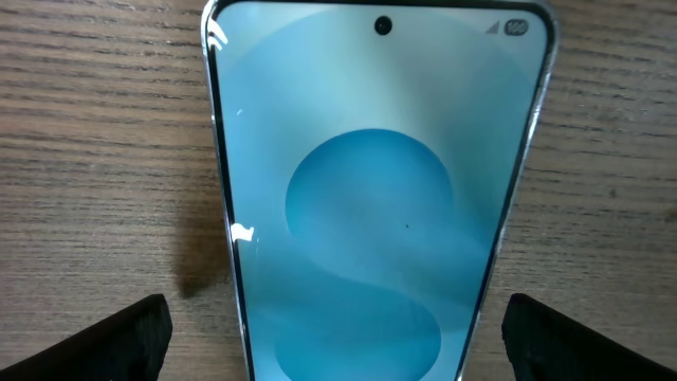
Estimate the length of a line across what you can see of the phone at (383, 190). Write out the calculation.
Actual size: about 7.5 cm
Opposite edges: (223, 190), (513, 190)
Size in the image = 513 - 223 = 290 px
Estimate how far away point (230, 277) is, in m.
0.103
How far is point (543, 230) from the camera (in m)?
0.102
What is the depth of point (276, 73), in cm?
7.3
